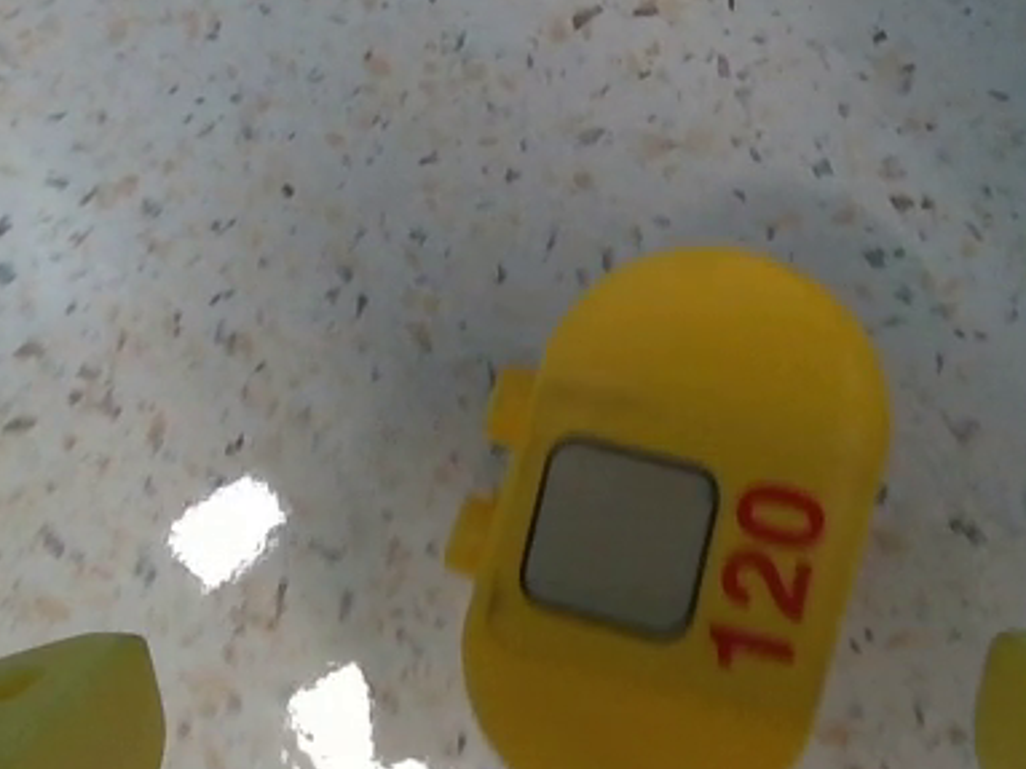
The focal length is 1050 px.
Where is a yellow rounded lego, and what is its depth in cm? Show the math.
Position in the image: (663, 553)
Edges: (501, 488), (847, 587)
Span in the image = sqrt((847 - 501)**2 + (587 - 488)**2) = 360 px
True span ~ 3.7 cm
Depth = focal length * true span / span in the image = 1050 * 3.7 / 360 = 10.8 cm
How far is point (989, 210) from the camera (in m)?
0.140
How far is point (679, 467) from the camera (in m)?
0.111
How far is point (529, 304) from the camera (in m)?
0.147
